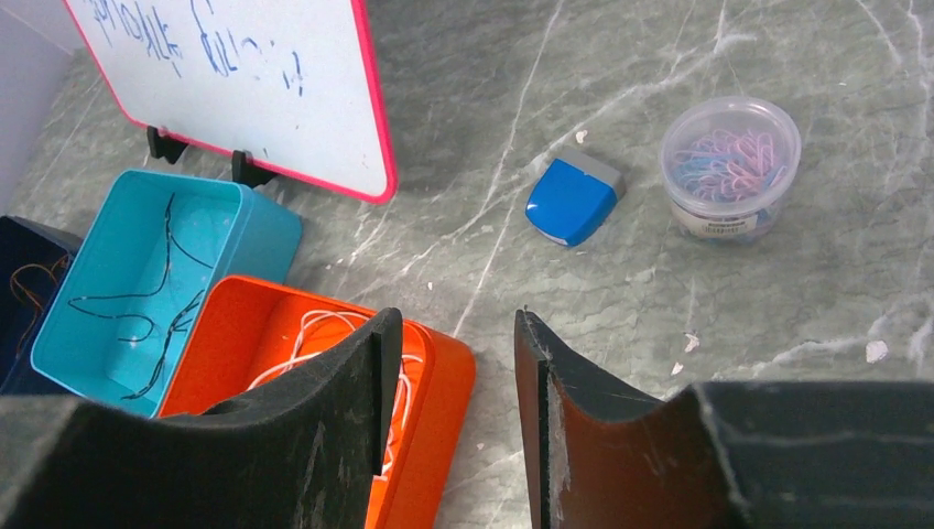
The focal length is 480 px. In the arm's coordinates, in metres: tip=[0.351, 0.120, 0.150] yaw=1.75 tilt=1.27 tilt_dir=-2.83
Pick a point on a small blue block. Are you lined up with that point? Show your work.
Small blue block: at (578, 190)
Going straight down, the gripper lands at: (564, 380)
Gap right in the image ≈ 0.021 m
Gap up in the image ≈ 0.105 m
Image right, in the arm's axes = (cos(yaw), sin(yaw)) = (cos(1.75), sin(1.75)) = (-0.178, 0.984)
Image up, in the arm's axes = (-sin(yaw), cos(yaw)) = (-0.984, -0.178)
Move = gap right * image right + gap up * image up = 0.021 * (-0.178, 0.984) + 0.105 * (-0.984, -0.178) = (-0.107, 0.002) m
Goal = tip + move = (0.351, 0.120) + (-0.107, 0.002) = (0.244, 0.122) m
Distance to move = sqrt((-0.107)^2 + 0.002^2) = 0.107 m
Lined up (within 0.02 m)? 0.107 >= 0.02, so no
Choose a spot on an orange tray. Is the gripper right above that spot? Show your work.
Orange tray: at (254, 309)
Going straight down, the gripper lands at: (564, 380)
Gap right in the image ≈ -0.223 m
Gap up in the image ≈ 0.059 m
Image right, in the arm's axes = (cos(yaw), sin(yaw)) = (cos(1.75), sin(1.75)) = (-0.178, 0.984)
Image up, in the arm's axes = (-sin(yaw), cos(yaw)) = (-0.984, -0.178)
Move = gap right * image right + gap up * image up = -0.223 * (-0.178, 0.984) + 0.059 * (-0.984, -0.178) = (-0.018, -0.230) m
Goal = tip + move = (0.351, 0.120) + (-0.018, -0.230) = (0.333, -0.110) m
Distance to move = sqrt((-0.018)^2 + (-0.230)^2) = 0.231 m
Lined up (within 0.02 m)? 0.231 >= 0.02, so no
